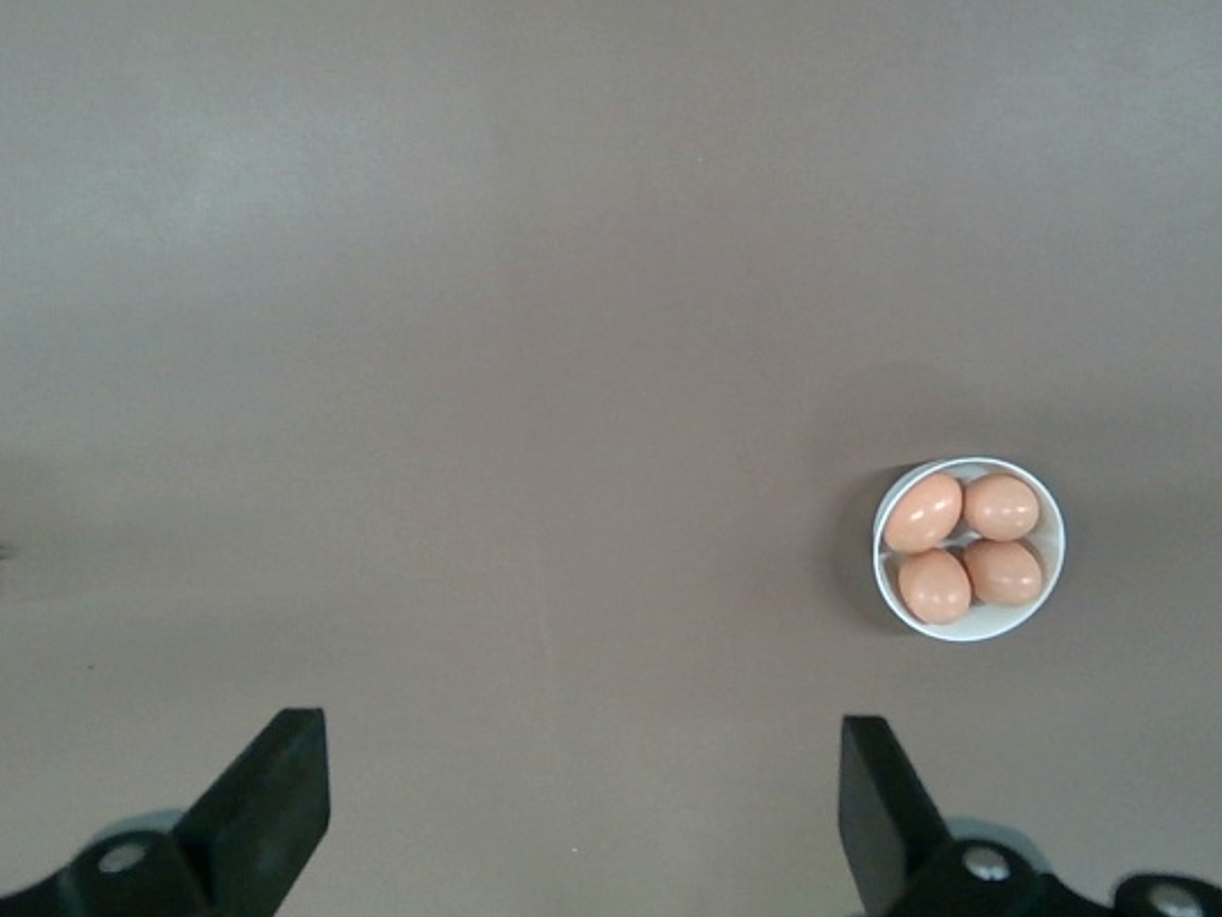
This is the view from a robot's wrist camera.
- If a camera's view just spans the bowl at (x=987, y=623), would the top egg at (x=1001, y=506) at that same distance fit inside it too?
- yes
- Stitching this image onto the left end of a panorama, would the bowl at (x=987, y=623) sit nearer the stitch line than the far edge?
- yes
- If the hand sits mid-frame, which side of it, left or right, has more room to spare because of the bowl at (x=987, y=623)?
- left
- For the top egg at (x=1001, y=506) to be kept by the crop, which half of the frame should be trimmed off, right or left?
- left
